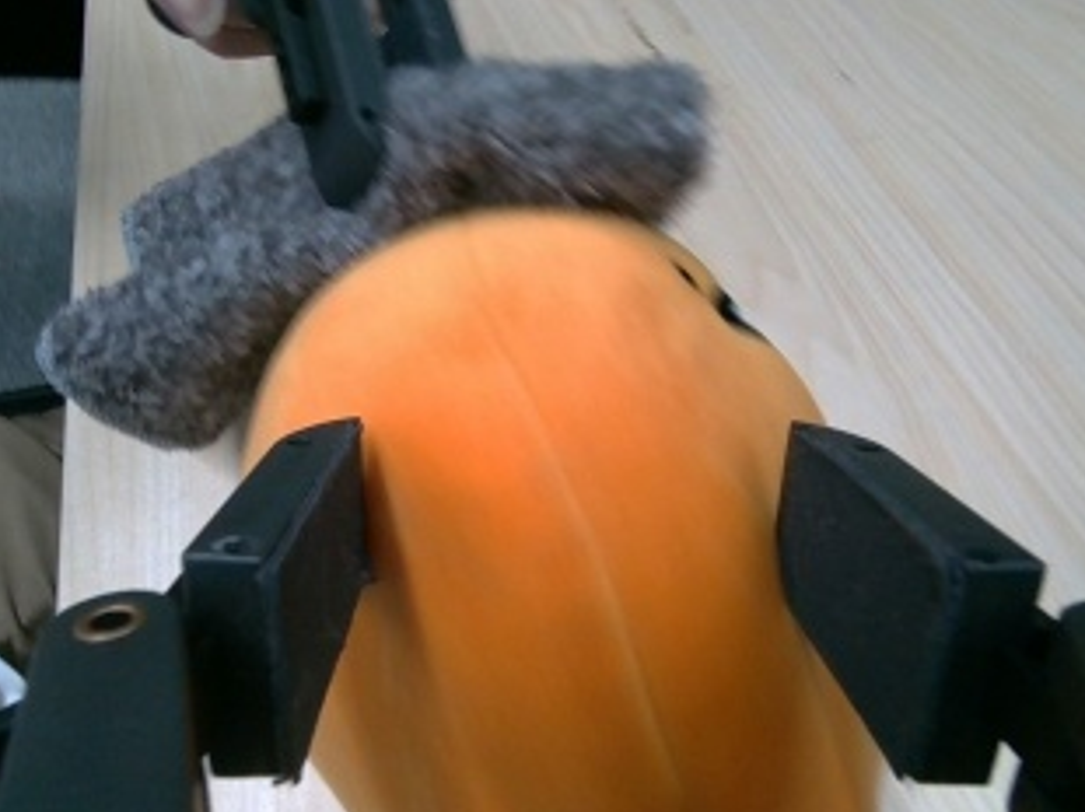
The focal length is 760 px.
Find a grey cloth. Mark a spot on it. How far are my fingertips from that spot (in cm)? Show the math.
Where the fingertips would meet: at (557, 461), depth ≈ 11.2 cm
Grey cloth: at (509, 134), depth ≈ 12.9 cm
Ahead = object depth - fingertip depth = 12.9 - 11.2 = 1.7 cm
Right of the fingertips ≈ -0.7 cm
Down from the fingertips ≈ -5.5 cm
Straight-line distance = √(ahead² + right² + down²) = √(1.7² + (-0.7)² + (-5.5)²) = 5.8 cm
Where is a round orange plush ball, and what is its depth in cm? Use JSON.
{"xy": [586, 691], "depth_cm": 8.4}
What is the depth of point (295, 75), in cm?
13.8
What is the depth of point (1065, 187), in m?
0.31
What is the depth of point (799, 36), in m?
0.38
